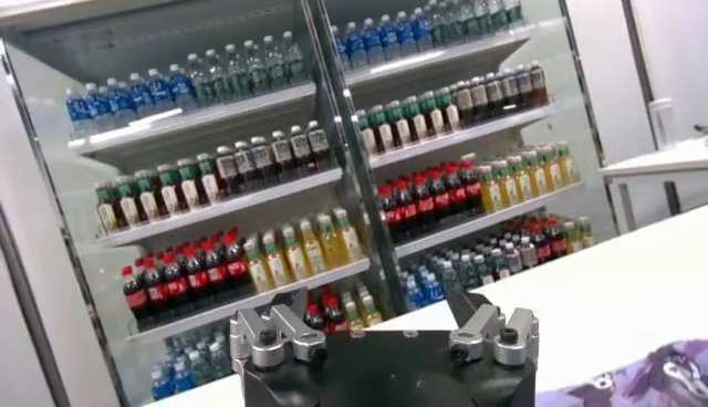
est. distance the shirt at (676, 382) to pixel (195, 52):
1.70 m
est. distance pixel (641, 129) to pixel (90, 364):
3.44 m
est. distance pixel (544, 110) to pixel (263, 119):
1.20 m
est. distance pixel (579, 116) to pixel (289, 133):
1.21 m
depth to the shirt at (676, 382):
0.29 m
pixel (263, 119) depth from viewpoint:
1.57 m
pixel (579, 116) camera range:
1.48 m
